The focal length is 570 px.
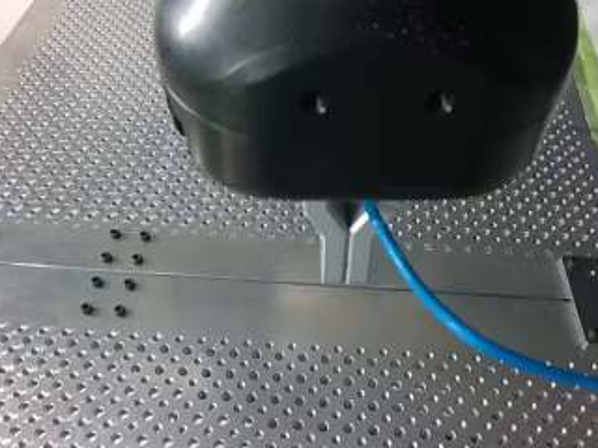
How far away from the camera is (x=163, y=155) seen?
66.0 centimetres

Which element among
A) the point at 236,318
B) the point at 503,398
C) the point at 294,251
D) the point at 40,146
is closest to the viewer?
the point at 503,398

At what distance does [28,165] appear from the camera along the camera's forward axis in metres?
0.647

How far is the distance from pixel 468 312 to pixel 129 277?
0.320 metres

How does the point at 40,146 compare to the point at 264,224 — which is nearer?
the point at 264,224

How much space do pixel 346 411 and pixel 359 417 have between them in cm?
1.2

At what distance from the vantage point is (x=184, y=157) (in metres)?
0.661

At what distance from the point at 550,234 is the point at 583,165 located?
0.127m

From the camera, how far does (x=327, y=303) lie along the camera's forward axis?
0.525 meters

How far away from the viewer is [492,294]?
536mm

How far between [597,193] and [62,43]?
28.39 inches

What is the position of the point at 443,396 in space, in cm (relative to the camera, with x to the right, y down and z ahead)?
(12.0, 14.3, 46.5)

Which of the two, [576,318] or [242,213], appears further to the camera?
[242,213]

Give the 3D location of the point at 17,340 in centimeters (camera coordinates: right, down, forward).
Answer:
(-24.5, 10.2, 49.5)

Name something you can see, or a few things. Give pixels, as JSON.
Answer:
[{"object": "cable", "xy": [462, 327]}]

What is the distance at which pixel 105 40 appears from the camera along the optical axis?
0.823 meters

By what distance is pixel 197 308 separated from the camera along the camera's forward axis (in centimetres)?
52.0

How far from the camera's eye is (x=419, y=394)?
1.529 ft
